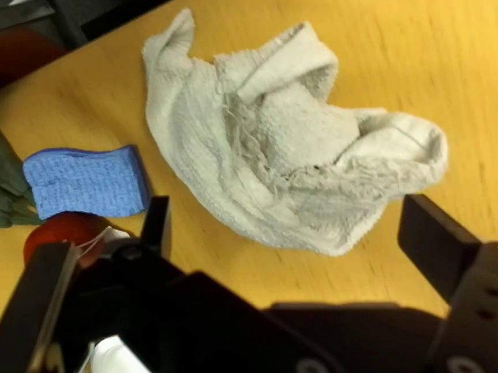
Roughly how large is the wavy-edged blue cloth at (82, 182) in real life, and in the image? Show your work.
Actual span: about 11.3 cm
Edges: (30, 184), (145, 180)
Span in the image = sqrt((145 - 30)^2 + (184 - 180)^2) = 115 px
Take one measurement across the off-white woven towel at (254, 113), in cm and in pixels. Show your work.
Actual span: about 20.6 cm
Edges: (155, 35), (380, 214)
Span in the image = sqrt((380 - 155)^2 + (214 - 35)^2) = 288 px
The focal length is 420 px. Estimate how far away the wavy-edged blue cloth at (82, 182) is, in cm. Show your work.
Depth = focal length * actual span / span in the image = 420 * 11.3 / 115 = 41.3 cm
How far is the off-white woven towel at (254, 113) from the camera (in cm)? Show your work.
Depth = focal length * actual span / span in the image = 420 * 20.6 / 288 = 30.0 cm
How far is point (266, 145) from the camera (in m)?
0.292
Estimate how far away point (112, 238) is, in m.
0.443
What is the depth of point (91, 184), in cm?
39.9
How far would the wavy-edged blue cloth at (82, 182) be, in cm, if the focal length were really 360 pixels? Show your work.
Depth = focal length * actual span / span in the image = 360 * 11.3 / 115 = 35.4 cm
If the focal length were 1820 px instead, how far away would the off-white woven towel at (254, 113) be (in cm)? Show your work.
Depth = focal length * actual span / span in the image = 1820 * 20.6 / 288 = 130.2 cm
